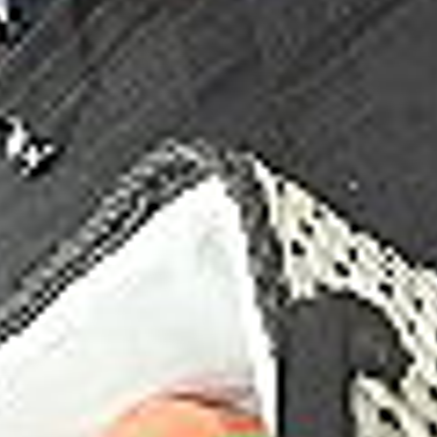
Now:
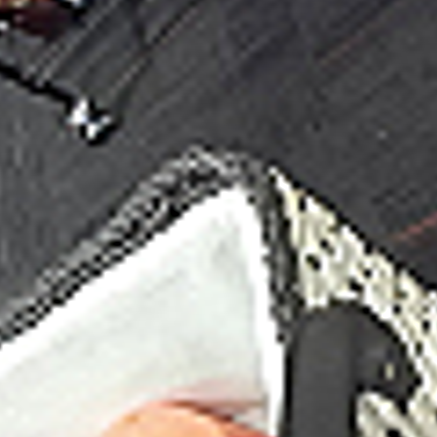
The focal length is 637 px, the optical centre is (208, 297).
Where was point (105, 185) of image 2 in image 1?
[47, 223]
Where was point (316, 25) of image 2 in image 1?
[282, 50]
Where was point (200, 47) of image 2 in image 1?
[151, 69]
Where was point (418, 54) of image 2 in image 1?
[401, 91]
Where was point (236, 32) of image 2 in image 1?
[192, 54]
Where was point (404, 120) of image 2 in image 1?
[384, 170]
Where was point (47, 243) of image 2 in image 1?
out of view
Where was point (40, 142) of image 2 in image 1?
out of view
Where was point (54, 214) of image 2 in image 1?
out of view
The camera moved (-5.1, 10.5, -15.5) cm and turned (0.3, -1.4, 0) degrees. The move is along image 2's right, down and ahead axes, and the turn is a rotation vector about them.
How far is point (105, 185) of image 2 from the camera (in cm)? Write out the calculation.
In image 1: (47, 223)
Lens distortion: small
Without the rotation = (47, 223) rotated by (-0.3, 1.4, 0) degrees = (64, 227)
Parallax in y = 227 − 185 = 42 px
Pixels from centre = 227 − 297 = -70 px
Depth = (focal length × move down − pixels from centre × move ahead) / parallax = (637 × 10.5 − (-70) × (-15.5)) / 42 = (6688.5 − 1085) / 42 = 5603.5 / 42 = 133.4 cm
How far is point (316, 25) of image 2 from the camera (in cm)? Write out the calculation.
In image 1: (282, 50)
Lens distortion: small
Without the rotation = (282, 50) rotated by (-0.3, 1.4, 0) degrees = (298, 53)
Parallax in y = 53 − 25 = 28 px
Pixels from centre = 53 − 297 = -244 px
Depth = (focal length × move down − pixels from centre × move ahead) / parallax = (637 × 10.5 − (-244) × (-15.5)) / 28 = (6688.5 − 3782) / 28 = 2906.5 / 28 = 103.8 cm
